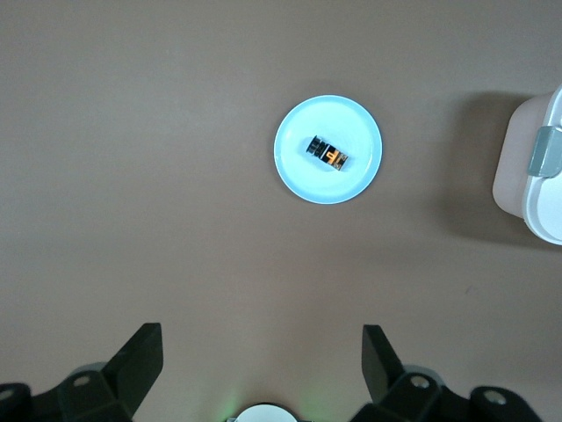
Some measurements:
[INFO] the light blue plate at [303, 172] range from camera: 60.9 centimeters.
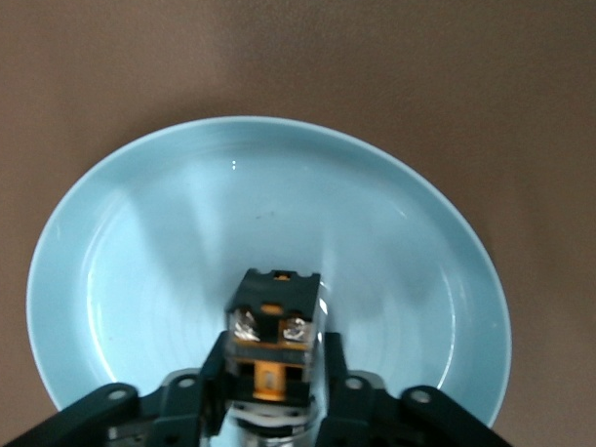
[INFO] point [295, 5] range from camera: 12.4 centimeters.
